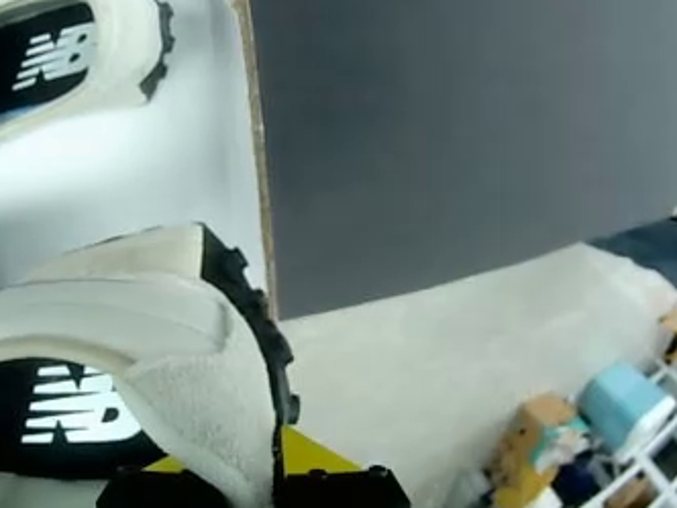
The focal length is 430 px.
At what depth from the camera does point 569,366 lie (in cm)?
237.3

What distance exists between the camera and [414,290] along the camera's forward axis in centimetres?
43.0

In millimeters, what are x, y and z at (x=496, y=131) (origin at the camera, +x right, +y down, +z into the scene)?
(156, -116, 386)

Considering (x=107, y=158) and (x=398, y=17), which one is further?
(x=398, y=17)

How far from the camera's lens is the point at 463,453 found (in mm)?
2327

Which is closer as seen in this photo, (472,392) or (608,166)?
(608,166)

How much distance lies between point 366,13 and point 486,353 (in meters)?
1.885

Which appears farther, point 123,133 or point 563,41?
point 563,41

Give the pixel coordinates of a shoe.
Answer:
[60,360]

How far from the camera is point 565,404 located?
7.350 feet

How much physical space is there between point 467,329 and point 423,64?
5.293ft

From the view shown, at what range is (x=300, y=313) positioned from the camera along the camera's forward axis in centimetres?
38.9

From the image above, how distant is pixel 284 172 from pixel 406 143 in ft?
0.357

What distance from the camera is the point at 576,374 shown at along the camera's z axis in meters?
2.476

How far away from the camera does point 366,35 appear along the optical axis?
0.300 m

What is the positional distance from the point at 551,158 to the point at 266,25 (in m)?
0.334

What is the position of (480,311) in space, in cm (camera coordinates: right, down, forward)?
(61.3, 23.6, 177.0)

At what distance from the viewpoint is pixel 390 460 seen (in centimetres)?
205.2
